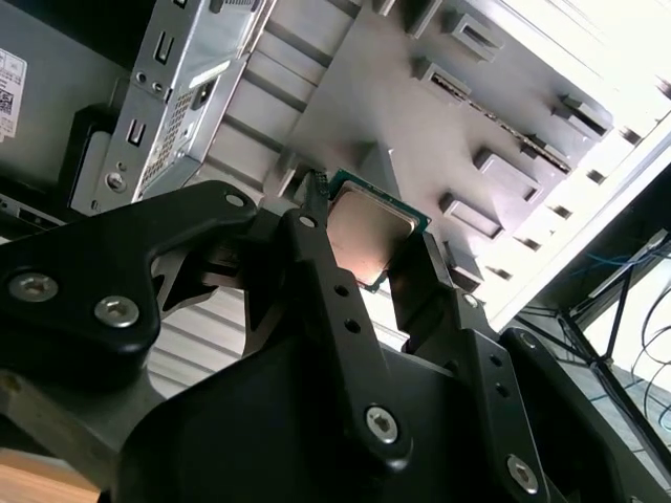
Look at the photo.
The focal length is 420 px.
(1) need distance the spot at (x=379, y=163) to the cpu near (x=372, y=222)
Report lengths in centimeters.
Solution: 16.9
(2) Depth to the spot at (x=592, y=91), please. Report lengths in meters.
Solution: 0.323
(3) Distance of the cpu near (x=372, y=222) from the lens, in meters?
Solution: 0.152
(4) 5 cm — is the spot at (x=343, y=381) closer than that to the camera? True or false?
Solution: false
